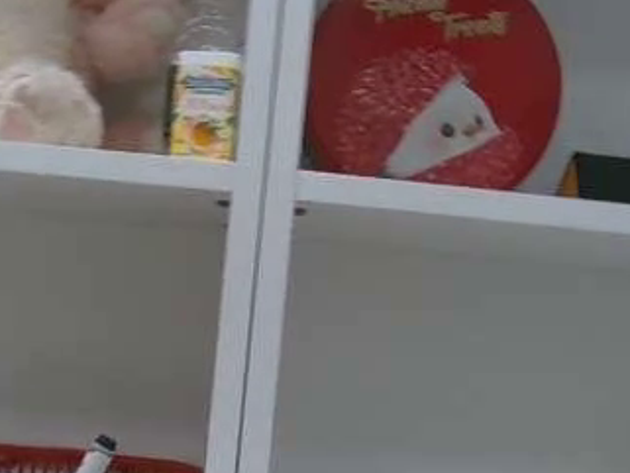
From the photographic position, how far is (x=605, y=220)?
484 millimetres

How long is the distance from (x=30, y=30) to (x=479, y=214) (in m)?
0.352

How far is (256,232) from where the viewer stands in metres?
0.467

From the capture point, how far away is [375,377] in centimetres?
70.7

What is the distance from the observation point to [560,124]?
0.736 m

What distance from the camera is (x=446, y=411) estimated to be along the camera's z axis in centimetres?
70.9

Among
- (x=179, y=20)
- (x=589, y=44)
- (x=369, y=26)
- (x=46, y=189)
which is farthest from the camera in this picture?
(x=589, y=44)

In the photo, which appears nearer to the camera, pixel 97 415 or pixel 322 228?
pixel 322 228

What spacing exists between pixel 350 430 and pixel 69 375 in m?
0.263

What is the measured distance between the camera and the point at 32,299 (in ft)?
2.232

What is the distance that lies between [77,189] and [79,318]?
21.3 centimetres

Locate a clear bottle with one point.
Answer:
(207, 50)

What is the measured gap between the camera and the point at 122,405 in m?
0.677

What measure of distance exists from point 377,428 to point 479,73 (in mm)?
321

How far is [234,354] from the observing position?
459 mm

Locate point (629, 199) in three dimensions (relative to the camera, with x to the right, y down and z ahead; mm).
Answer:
(249, -28, 639)

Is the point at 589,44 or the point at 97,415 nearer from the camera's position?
the point at 97,415

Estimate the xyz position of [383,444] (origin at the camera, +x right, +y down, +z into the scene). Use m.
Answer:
(0.064, 0.193, 0.702)
